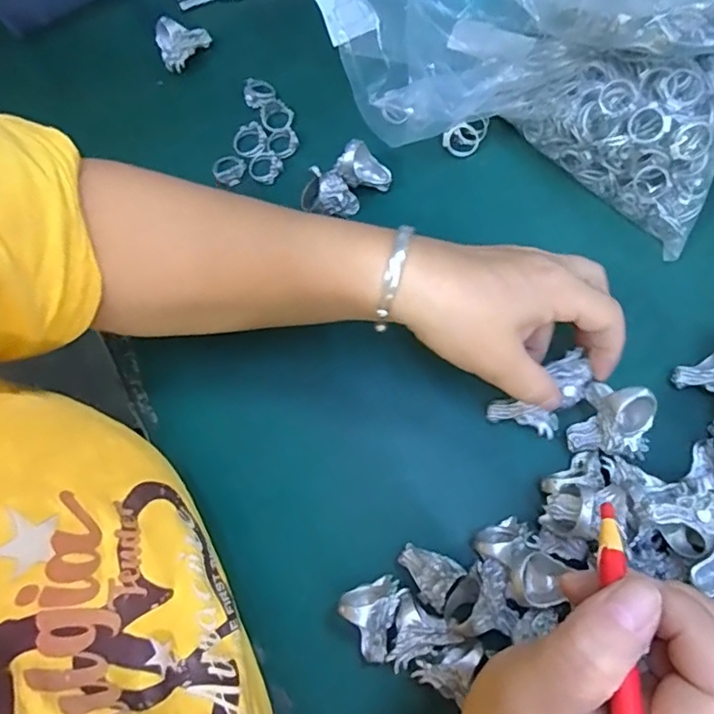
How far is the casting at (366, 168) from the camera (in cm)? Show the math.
Edges: (345, 146), (387, 191)
True span ≈ 4.0 cm
Span in the image = √((387 − 345)² + (191 − 146)²) = 62 px
Focal length ≈ 550 px
Depth = focal length × true span ÷ span in the image = 550 × 4.0 ÷ 62 = 35.5 cm
